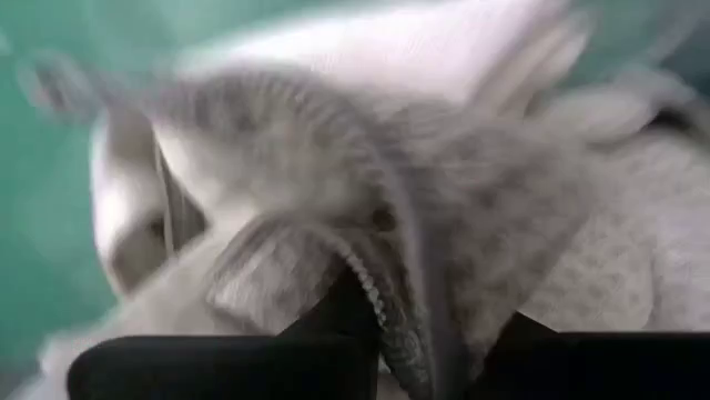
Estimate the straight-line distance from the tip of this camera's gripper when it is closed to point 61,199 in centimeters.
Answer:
18.9

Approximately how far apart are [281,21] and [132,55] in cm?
8.2

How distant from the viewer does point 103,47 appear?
0.19 metres

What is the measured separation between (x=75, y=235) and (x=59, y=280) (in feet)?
0.09

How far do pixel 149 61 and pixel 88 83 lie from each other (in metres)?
0.03

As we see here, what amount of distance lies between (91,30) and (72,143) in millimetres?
60

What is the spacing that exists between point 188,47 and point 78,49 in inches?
2.14

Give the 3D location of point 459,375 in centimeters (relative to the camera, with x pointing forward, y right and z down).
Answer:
(6.3, 1.8, 3.0)

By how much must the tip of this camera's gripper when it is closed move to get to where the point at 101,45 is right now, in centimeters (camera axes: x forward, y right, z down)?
(7.9, -14.6, -10.3)

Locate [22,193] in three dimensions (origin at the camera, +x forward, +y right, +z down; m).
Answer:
(0.187, -0.176, -0.005)

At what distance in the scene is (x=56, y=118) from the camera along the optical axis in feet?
0.61

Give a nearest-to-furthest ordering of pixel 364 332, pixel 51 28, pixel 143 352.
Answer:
pixel 143 352 → pixel 364 332 → pixel 51 28

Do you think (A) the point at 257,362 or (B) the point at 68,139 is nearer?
(A) the point at 257,362

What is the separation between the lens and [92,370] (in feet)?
0.12

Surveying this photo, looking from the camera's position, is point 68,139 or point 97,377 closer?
point 97,377

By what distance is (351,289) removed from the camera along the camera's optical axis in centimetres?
7.6

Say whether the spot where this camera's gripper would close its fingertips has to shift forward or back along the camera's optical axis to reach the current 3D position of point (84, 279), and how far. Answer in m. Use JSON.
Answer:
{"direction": "forward", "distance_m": 0.087}

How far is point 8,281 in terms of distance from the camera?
189mm

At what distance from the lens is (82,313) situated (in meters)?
0.20

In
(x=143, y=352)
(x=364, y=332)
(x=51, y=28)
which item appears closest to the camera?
(x=143, y=352)

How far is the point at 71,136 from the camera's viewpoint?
18.9 cm

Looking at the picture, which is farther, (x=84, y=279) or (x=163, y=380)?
(x=84, y=279)

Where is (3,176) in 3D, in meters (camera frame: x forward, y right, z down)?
(0.184, -0.184, -0.014)

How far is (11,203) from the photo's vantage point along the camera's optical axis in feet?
0.61

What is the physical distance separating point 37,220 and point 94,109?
67 millimetres

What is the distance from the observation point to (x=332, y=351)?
3.5 cm
